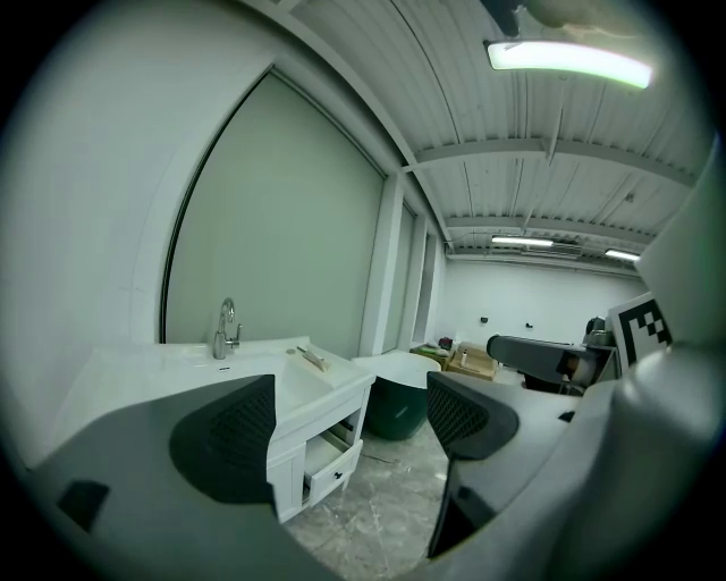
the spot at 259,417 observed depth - 6.3 cm
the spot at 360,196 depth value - 141.2 cm
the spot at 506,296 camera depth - 328.7 cm
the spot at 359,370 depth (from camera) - 73.8 cm
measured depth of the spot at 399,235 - 211.3 cm
